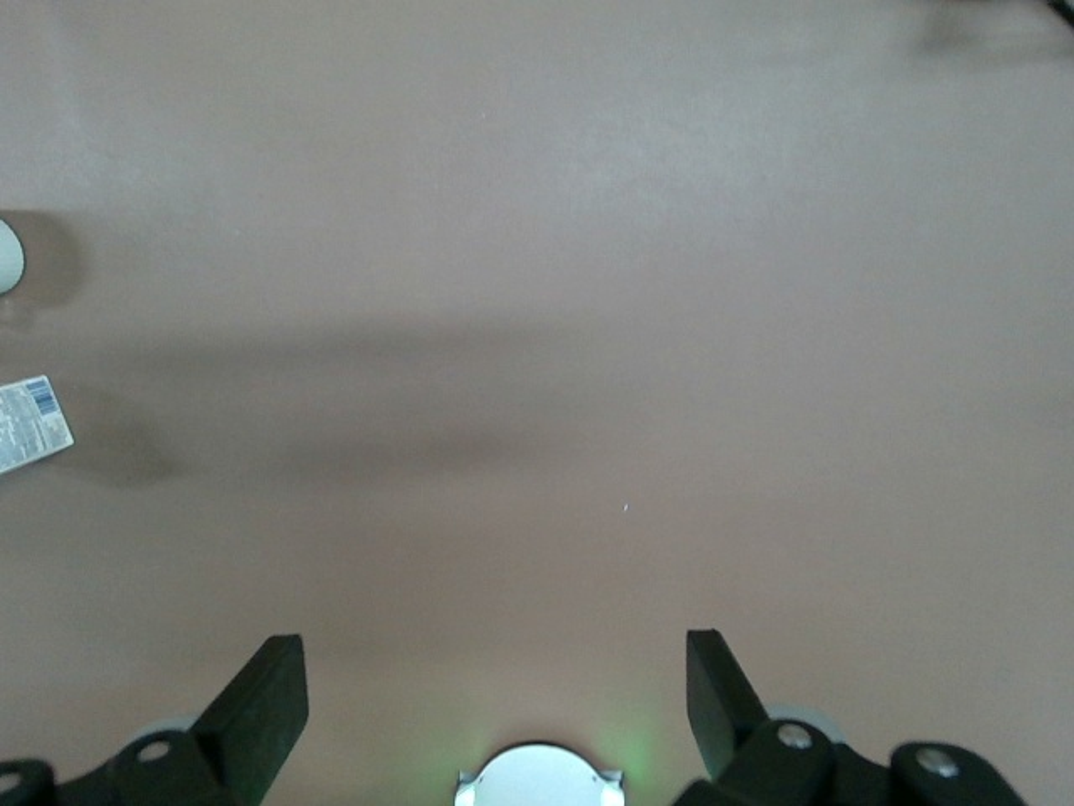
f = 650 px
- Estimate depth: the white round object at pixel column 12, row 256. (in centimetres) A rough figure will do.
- 57 centimeters
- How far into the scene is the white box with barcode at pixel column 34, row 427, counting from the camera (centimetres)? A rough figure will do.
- 60 centimeters
